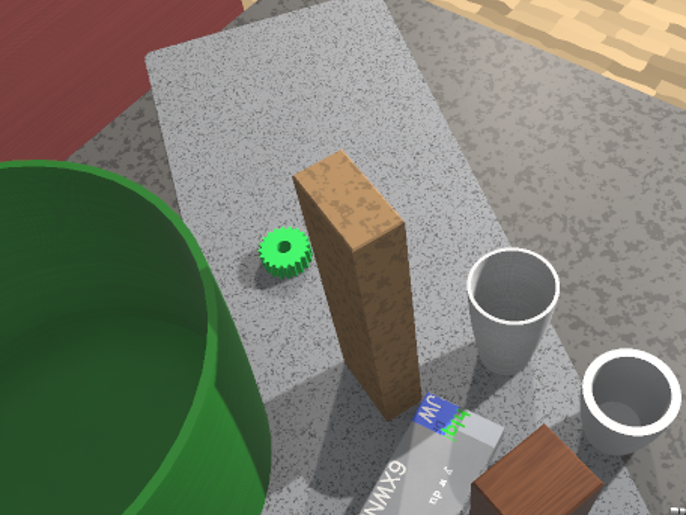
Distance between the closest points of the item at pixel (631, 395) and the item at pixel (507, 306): 3.0cm
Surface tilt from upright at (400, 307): 0 degrees
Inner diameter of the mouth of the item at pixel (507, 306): 4.5cm
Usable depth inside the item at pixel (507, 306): 7.0cm
